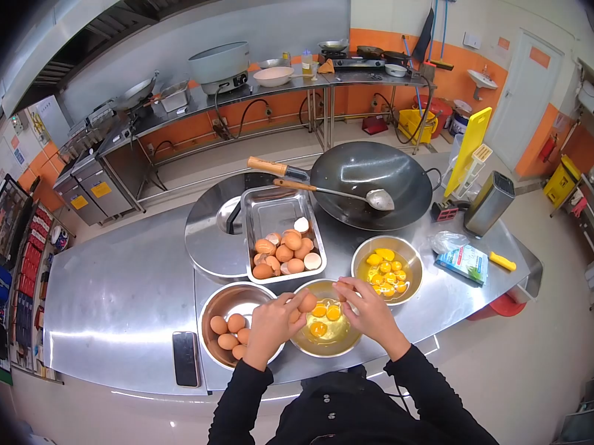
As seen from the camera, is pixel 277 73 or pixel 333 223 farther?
pixel 277 73

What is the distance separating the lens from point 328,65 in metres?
1.56

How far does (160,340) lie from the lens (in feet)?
1.78

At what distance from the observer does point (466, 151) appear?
0.60 metres

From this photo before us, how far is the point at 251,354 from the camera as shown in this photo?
1.141ft

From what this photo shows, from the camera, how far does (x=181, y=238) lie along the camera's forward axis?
0.74 meters

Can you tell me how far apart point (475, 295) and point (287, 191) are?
712mm

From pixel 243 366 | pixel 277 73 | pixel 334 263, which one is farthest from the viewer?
pixel 277 73

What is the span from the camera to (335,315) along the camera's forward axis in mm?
561

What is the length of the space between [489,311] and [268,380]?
1.22 meters

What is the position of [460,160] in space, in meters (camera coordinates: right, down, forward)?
(0.549, -0.218, 0.611)

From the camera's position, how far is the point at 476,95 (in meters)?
2.14

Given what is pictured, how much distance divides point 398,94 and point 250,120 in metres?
1.78

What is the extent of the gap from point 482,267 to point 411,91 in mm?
2523

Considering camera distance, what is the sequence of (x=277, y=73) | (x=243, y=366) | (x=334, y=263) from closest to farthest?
(x=243, y=366) < (x=334, y=263) < (x=277, y=73)

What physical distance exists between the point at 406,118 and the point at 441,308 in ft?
7.78

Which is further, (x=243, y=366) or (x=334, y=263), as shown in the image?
(x=334, y=263)

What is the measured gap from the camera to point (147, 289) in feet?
2.15

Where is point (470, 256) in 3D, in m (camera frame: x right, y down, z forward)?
(0.562, 0.108, 0.585)

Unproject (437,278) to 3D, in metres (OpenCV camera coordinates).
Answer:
(0.444, 0.177, 0.613)

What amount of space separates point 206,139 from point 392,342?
2.67 meters

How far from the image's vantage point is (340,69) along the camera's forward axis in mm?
1618
